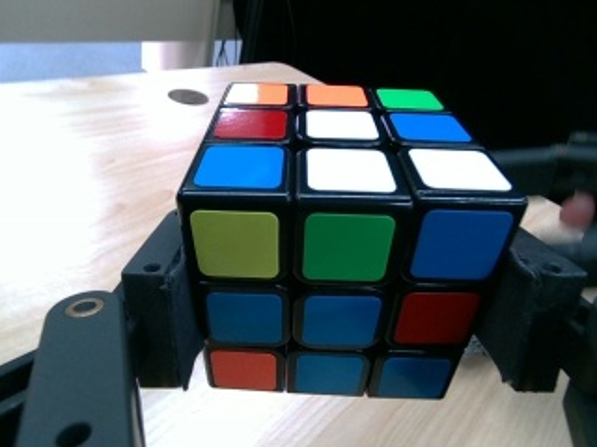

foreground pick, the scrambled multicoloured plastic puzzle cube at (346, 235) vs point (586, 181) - The scrambled multicoloured plastic puzzle cube at (346, 235).
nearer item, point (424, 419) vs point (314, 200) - Point (314, 200).
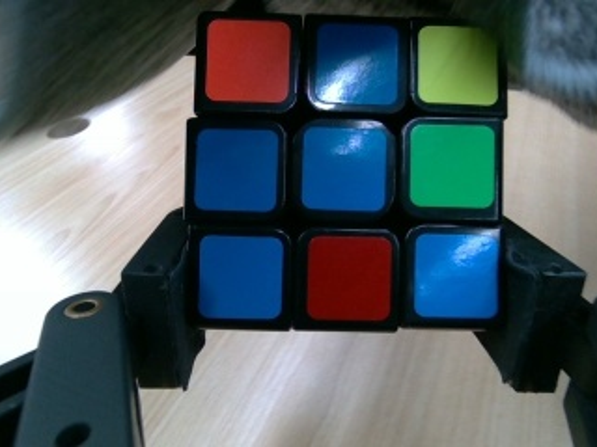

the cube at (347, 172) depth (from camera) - 79 millimetres.
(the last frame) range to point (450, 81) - 79 millimetres.
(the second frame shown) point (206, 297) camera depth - 80 millimetres.
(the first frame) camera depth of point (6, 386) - 62 millimetres.
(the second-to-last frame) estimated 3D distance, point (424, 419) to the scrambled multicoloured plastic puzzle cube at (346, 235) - 191 millimetres.
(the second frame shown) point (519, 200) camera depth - 285 millimetres.
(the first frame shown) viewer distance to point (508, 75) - 1012 millimetres.
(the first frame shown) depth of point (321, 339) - 89 millimetres.
